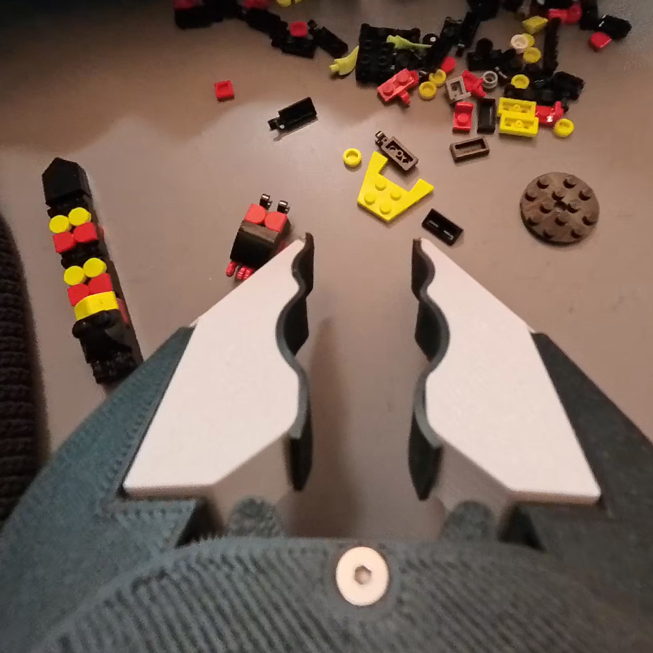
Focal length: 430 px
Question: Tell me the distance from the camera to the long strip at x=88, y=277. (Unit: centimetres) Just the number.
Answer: 18.0

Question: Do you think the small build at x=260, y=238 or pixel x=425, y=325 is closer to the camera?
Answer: pixel x=425, y=325

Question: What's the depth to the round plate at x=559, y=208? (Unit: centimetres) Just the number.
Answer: 16.8

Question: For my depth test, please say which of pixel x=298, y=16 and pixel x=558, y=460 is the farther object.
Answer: pixel x=298, y=16

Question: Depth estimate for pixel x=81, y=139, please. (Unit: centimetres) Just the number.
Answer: 20.1

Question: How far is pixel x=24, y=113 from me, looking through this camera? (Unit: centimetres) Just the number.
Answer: 20.7

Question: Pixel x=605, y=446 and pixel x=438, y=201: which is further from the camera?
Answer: pixel x=438, y=201

